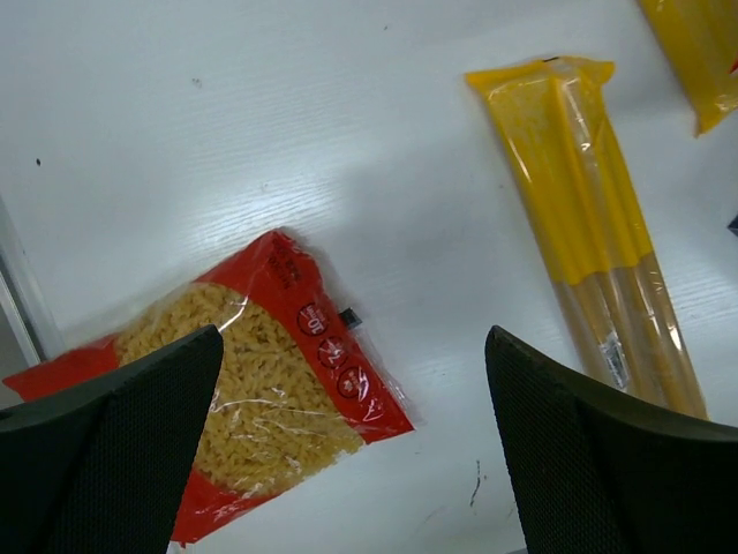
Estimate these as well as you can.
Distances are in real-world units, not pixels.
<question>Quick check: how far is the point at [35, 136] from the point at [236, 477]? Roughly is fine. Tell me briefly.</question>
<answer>approx 268 mm</answer>
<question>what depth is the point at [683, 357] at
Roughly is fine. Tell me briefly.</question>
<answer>314 mm or so.</answer>
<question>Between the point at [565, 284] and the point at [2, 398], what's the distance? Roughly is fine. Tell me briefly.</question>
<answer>Roughly 444 mm.</answer>
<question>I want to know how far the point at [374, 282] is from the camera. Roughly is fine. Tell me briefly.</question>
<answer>Estimated at 325 mm.</answer>
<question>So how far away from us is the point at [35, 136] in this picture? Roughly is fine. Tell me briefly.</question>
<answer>Its depth is about 302 mm.</answer>
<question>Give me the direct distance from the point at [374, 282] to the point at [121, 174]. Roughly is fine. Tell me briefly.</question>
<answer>It's about 189 mm.</answer>
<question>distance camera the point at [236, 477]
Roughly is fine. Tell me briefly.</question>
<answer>The depth is 309 mm.</answer>
